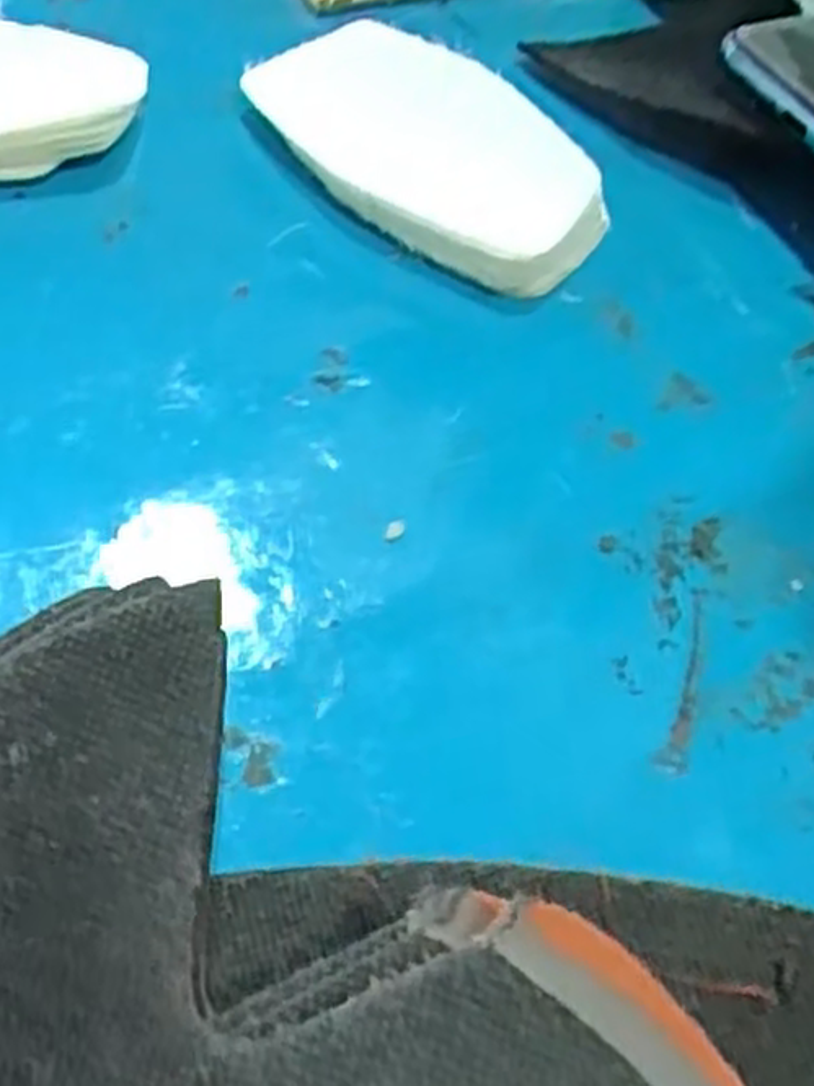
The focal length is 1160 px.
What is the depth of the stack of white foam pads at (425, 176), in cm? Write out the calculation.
Edge pixels: (282, 52), (591, 256)
Actual span ≈ 9.5 cm
Span in pixels = √((591 - 282)² + (256 - 52)²) = 370 px
Depth = focal length × actual span / span in pixels = 1160 × 9.5 / 370 = 29.8 cm
